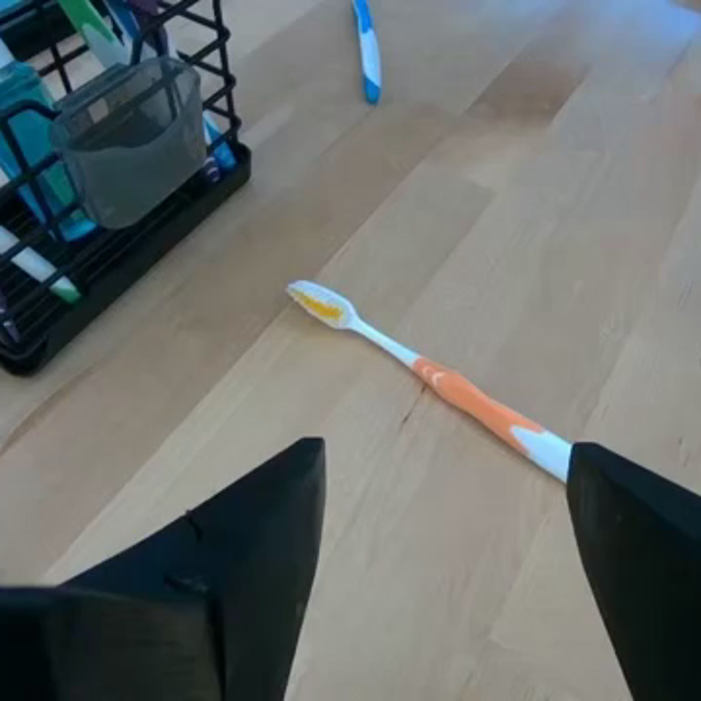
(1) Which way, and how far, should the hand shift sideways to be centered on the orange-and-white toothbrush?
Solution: 3.7 cm to the left
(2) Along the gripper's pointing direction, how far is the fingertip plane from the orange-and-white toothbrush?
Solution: ~17.1 cm
